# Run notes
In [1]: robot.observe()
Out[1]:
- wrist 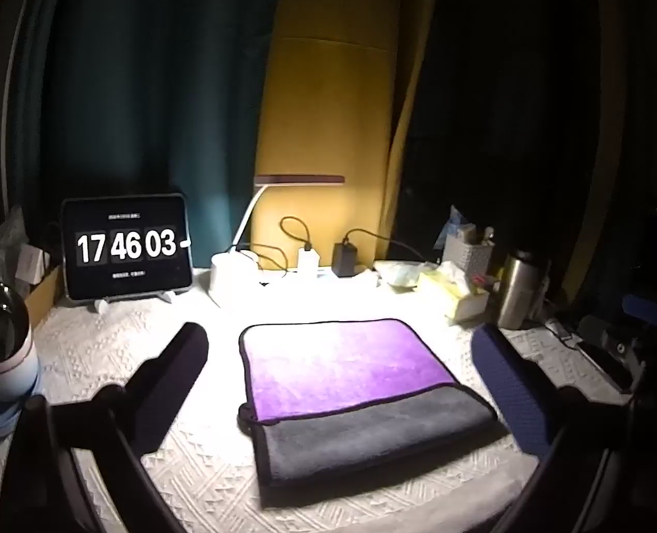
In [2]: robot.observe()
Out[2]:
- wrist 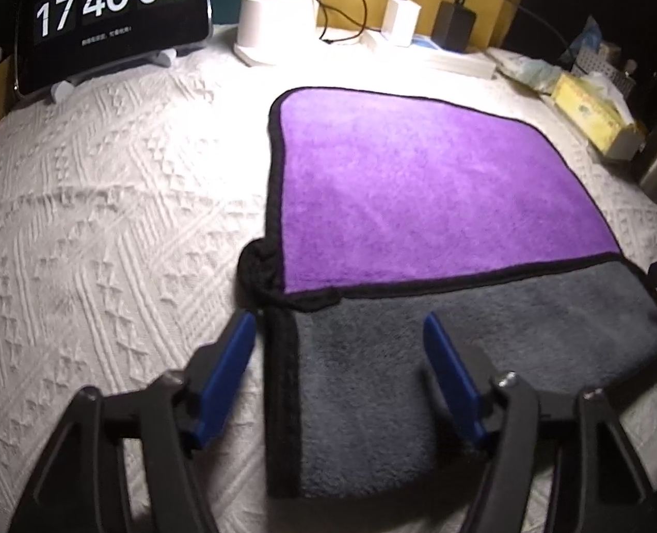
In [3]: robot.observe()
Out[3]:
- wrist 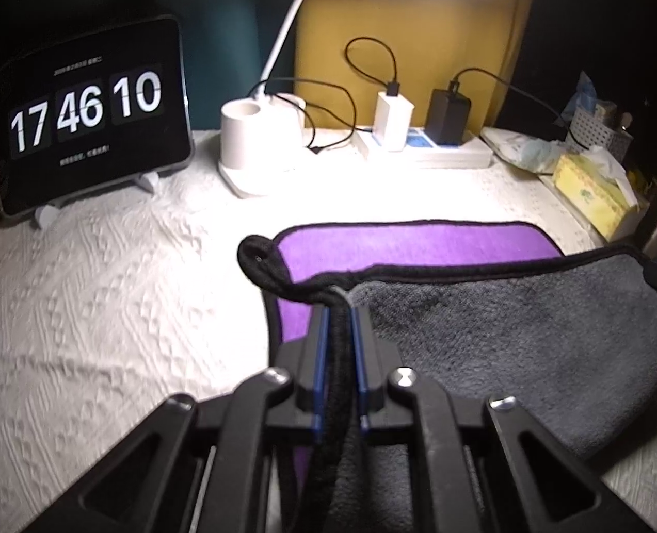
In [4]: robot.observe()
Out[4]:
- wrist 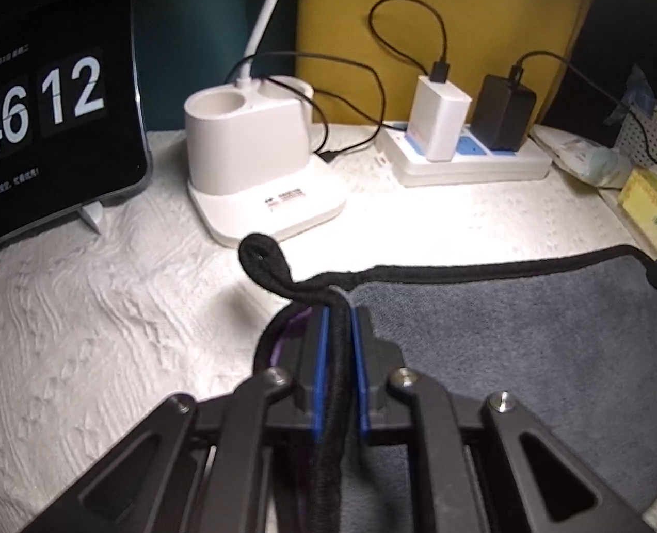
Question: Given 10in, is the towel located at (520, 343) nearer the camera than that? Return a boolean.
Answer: true

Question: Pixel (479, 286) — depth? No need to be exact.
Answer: 6in

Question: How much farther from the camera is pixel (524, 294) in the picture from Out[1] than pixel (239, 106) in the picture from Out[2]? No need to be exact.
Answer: 12in

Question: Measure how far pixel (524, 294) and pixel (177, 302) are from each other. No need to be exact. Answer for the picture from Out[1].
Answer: 26in

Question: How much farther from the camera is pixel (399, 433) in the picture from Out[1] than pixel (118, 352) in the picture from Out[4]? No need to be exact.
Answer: 7in

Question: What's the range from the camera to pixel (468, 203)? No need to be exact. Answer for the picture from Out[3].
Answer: 13in

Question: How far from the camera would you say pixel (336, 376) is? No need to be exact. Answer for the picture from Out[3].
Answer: 4in

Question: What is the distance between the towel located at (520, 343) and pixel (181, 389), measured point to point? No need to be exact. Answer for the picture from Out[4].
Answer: 6in

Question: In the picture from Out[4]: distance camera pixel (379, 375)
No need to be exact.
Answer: 3in

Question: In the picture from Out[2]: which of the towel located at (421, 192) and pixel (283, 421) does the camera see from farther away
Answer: the towel located at (421, 192)

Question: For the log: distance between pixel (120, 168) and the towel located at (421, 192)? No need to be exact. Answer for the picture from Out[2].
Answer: 8in

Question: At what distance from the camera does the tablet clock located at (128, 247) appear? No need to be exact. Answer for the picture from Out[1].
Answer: 19in

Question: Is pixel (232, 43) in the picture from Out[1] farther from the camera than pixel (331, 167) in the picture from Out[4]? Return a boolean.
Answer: true

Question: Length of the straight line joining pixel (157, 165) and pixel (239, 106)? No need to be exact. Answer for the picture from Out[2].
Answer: 4in

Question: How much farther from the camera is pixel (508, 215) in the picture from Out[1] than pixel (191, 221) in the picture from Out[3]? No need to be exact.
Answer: 23in

